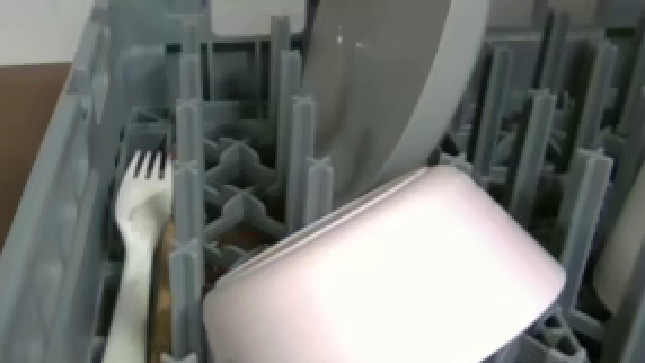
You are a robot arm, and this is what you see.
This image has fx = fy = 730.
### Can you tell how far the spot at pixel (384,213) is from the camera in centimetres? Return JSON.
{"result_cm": 22.2}

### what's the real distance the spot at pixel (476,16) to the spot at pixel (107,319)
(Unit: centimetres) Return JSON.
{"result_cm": 20.1}

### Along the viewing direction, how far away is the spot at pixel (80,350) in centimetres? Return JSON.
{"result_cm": 28.5}

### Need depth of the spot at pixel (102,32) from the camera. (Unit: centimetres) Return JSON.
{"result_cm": 40.3}

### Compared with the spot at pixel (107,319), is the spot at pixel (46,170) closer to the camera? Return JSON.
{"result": true}

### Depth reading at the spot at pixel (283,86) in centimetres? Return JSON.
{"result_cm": 45.8}

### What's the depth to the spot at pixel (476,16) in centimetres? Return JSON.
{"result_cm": 28.4}

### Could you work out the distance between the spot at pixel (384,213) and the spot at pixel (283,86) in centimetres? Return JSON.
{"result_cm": 24.9}

